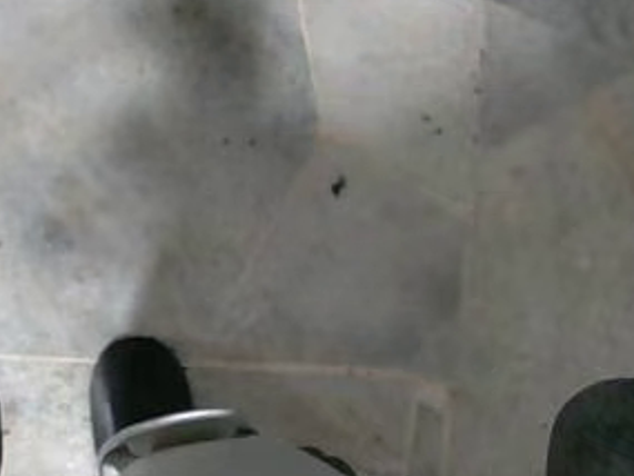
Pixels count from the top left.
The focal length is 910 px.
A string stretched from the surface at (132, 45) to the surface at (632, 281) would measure 15.4 inches.
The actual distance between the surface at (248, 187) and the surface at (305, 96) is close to 3.0 inches.
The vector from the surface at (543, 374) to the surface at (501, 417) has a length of 1.7 inches.
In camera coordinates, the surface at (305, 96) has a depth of 25.5 inches.
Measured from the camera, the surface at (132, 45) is 24.9 inches away.
